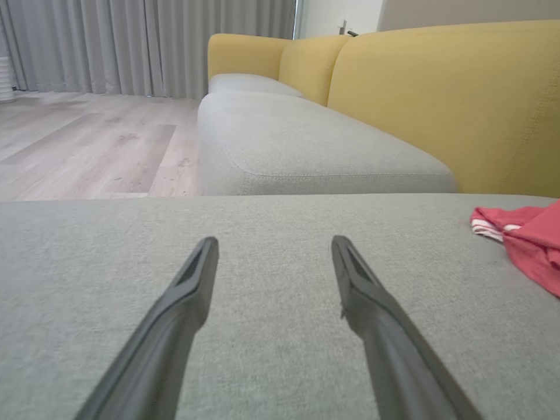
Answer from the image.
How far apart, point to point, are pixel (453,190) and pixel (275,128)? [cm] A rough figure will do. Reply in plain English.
That's roughly 46cm.

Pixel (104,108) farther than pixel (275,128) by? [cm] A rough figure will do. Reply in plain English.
Depth difference is 168cm.

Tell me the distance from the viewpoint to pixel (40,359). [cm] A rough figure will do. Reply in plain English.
The camera is 14cm from pixel (40,359).

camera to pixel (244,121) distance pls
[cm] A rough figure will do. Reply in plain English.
Depth: 80cm.

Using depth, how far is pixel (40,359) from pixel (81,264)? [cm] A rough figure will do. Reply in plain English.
Around 8cm.

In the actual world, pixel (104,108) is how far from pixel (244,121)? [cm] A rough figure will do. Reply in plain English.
I'd say 222cm.

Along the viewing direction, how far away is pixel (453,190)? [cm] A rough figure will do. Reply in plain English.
It's about 68cm away.

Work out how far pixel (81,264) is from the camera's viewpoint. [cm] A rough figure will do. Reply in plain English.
Depth: 20cm.

